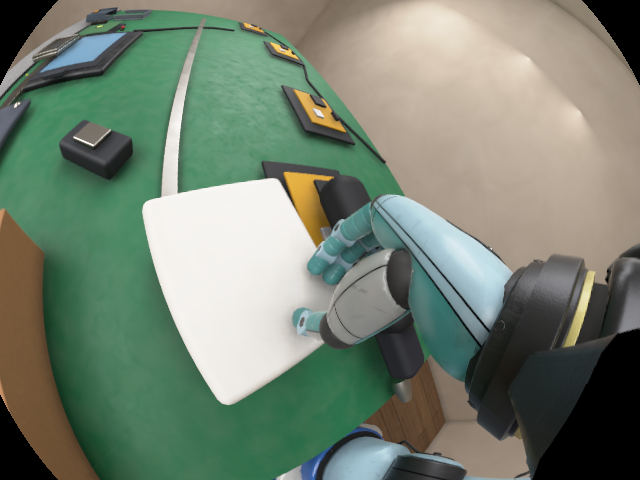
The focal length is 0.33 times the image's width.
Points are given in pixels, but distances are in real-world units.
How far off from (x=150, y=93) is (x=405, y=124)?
1.687m

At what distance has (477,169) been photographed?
3.603 feet

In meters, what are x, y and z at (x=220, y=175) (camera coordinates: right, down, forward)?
(-0.188, -0.122, 0.363)

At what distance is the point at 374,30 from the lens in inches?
55.78

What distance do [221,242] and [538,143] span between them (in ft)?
5.372

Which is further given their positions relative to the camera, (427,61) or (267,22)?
(267,22)

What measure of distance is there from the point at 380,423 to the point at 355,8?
4052mm

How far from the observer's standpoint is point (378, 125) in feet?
5.449

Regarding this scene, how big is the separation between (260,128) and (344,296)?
0.531 meters

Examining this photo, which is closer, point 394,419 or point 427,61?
point 394,419

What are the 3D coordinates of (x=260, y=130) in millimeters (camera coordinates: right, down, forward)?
(-153, -281, 486)

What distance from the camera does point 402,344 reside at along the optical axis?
306 mm

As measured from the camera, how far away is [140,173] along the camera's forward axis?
0.268 metres

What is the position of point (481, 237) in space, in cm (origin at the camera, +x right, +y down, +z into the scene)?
(106.9, -1.7, 113.8)

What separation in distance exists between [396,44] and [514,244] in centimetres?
194.1

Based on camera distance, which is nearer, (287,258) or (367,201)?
(287,258)

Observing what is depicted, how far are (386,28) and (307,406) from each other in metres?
2.677

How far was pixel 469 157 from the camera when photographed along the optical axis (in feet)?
3.696

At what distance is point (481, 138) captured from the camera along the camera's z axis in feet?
3.371

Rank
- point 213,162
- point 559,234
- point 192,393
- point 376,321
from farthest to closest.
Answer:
point 559,234
point 213,162
point 192,393
point 376,321

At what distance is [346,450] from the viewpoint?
0.252 m

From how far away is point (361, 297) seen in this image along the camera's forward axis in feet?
0.296

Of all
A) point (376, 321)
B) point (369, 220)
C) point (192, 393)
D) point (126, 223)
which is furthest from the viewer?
point (126, 223)
